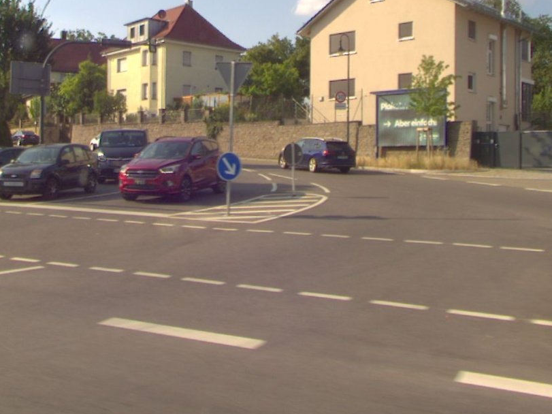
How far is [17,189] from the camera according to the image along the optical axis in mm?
17568

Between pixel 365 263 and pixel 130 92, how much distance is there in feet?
172

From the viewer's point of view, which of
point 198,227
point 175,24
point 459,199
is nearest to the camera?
point 198,227

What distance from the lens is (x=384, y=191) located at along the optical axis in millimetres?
21089

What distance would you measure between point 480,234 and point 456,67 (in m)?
28.0

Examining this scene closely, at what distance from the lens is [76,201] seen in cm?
1744

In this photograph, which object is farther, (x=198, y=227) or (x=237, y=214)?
(x=237, y=214)

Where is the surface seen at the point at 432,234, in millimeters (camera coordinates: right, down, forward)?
(2543, 417, 11727)

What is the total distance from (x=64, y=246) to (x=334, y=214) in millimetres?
6856

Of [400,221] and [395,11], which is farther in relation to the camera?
[395,11]

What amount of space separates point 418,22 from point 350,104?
20.1 ft

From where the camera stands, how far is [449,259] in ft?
31.0

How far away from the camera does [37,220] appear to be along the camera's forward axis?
13178 millimetres

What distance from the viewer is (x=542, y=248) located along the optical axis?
10.5 metres

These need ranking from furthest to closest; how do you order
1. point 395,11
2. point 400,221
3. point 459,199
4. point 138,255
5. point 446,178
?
point 395,11, point 446,178, point 459,199, point 400,221, point 138,255

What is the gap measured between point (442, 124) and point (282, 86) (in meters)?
22.4

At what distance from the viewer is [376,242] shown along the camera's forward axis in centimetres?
1088

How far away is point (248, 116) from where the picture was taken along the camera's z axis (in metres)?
44.0

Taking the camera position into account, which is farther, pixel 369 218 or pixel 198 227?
pixel 369 218

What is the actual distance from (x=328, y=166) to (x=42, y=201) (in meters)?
14.0

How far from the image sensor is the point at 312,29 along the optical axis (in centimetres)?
4353

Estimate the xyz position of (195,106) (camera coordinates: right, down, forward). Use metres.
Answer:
(-6.00, -7.16, 49.11)

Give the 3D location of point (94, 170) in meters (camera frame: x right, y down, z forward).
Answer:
(-5.78, -1.08, 20.72)
